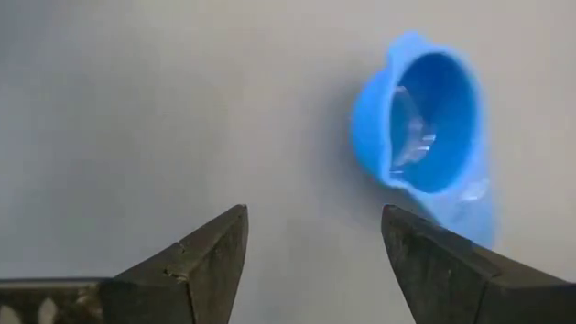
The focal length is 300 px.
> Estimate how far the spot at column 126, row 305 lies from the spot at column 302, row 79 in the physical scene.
0.103 m.
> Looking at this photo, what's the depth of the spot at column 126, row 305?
0.039 m.
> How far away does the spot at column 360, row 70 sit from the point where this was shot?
0.132 m.
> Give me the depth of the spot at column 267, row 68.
0.118 m.
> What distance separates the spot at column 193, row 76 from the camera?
0.109 m.
